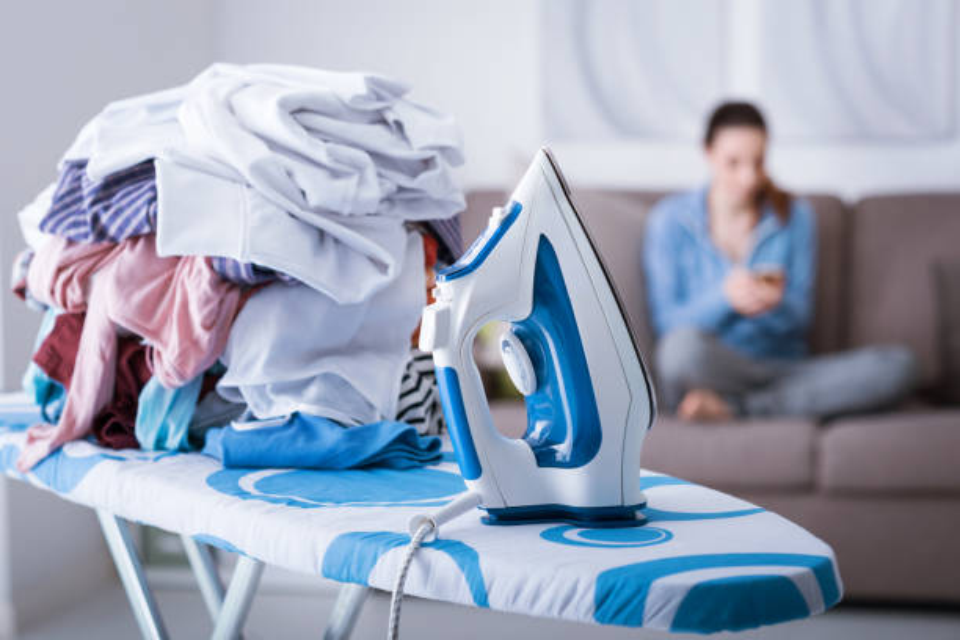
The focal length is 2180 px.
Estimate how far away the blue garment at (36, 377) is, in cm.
239.1
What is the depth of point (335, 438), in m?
2.148
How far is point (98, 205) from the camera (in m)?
2.272
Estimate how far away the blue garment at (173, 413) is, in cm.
224.5
